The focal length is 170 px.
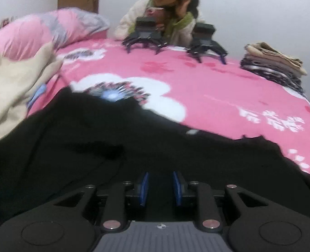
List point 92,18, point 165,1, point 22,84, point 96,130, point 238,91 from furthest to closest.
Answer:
point 92,18 → point 165,1 → point 238,91 → point 22,84 → point 96,130

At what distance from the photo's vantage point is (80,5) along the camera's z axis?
1517mm

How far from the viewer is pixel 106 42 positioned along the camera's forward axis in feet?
2.515

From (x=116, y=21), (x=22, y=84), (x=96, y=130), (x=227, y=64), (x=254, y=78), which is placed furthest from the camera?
(x=116, y=21)

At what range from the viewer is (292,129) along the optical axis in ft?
0.794

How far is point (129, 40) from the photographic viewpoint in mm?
614

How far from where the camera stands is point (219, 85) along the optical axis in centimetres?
37.7

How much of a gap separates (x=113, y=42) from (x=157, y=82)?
57.1 centimetres

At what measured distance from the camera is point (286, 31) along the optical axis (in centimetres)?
88.8

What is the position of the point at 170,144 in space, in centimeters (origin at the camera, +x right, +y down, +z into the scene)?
(1.8, 2.1, 19.9)

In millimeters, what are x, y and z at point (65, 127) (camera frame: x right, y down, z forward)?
(-116, 1, 199)

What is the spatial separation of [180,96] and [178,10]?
69.6cm

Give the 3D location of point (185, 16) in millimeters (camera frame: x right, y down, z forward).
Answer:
(151, -567, 741)

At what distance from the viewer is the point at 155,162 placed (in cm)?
17.5

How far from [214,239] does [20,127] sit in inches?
9.50

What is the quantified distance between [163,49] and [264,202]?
2.277 ft

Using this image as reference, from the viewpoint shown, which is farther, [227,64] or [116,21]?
[116,21]

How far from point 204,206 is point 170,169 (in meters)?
0.101

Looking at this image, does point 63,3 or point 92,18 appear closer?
point 92,18

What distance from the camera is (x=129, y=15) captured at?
0.813m

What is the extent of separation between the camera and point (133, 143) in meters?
0.196

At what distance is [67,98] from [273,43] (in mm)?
1470
